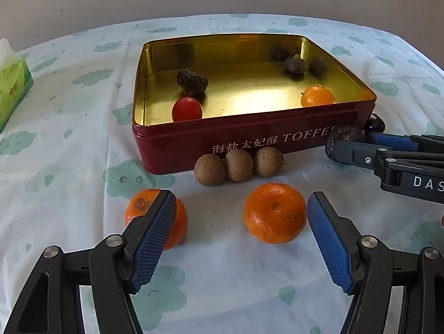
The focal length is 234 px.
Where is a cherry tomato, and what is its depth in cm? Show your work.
Position in the image: (187, 108)
Edges: (172, 110), (201, 107)
Apparent size = sqrt((201 - 172)^2 + (110 - 107)^2) = 29 px
Actual size ≈ 2.9 cm
Distance = focal length * actual size / apparent size = 234 * 2.9 / 29 = 23.4 cm
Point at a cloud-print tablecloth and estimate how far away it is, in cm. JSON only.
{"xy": [49, 179], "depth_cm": 16.3}
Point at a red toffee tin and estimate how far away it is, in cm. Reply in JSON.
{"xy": [240, 137], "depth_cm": 18.5}
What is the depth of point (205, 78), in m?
0.272
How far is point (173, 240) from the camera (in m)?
0.132
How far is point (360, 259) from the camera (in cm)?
6.7
